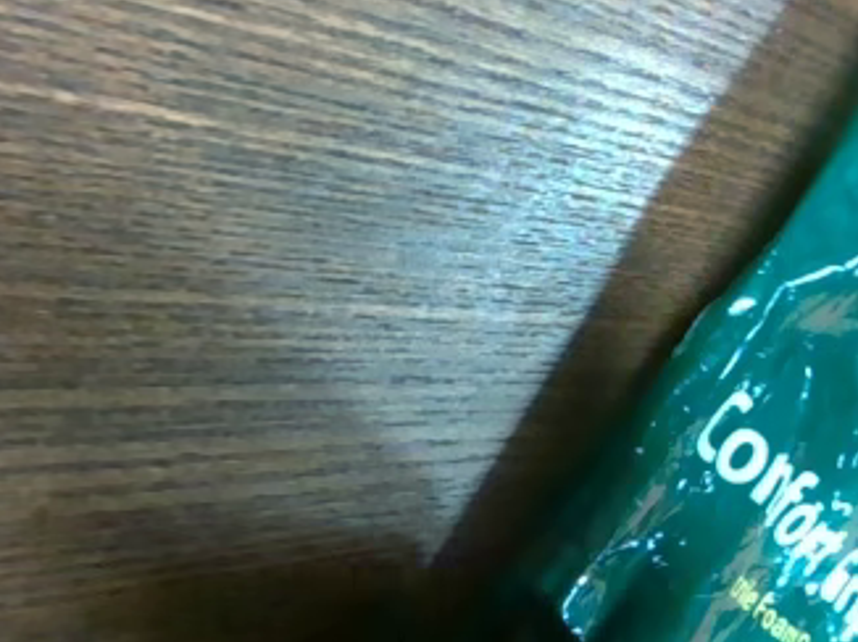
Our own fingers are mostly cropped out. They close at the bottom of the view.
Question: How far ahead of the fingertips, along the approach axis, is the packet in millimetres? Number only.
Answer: 25

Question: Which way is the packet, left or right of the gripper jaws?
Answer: right

